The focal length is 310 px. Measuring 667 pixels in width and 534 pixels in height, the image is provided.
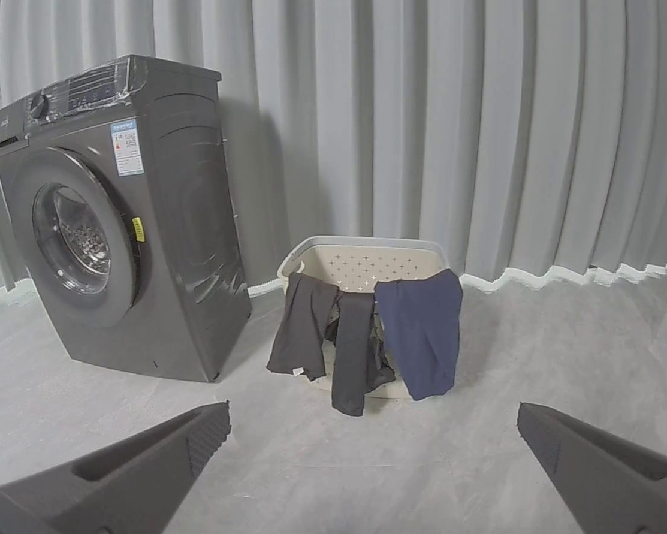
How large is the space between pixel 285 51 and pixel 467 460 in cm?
125.2

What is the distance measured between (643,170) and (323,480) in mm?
1610

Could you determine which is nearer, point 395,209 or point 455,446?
point 455,446

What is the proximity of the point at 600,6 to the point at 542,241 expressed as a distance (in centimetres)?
98.8

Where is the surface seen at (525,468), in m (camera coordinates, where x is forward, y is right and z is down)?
(0.533, 0.402, 0.445)

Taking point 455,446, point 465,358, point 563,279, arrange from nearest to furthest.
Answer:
point 455,446 < point 465,358 < point 563,279

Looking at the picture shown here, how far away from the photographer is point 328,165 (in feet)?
3.667

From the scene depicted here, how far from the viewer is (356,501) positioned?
0.540m

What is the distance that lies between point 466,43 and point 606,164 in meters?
0.739

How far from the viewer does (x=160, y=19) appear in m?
0.869

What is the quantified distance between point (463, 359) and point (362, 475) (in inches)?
17.85

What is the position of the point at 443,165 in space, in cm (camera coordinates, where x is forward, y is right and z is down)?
(104.7, 39.3, -36.4)

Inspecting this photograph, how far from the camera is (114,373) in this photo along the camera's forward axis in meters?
0.886

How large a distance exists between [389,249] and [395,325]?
0.283 meters

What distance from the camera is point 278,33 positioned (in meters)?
0.857

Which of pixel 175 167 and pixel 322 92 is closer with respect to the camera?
pixel 175 167

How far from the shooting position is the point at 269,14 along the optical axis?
84.5cm

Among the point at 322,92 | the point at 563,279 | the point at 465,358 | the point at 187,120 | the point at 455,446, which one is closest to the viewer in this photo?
the point at 455,446

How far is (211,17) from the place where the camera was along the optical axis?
0.845 meters

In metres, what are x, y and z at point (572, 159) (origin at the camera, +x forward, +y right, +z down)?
(0.968, 0.924, -0.414)

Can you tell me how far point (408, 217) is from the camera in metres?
1.138

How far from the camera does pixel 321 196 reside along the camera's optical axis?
1190 mm
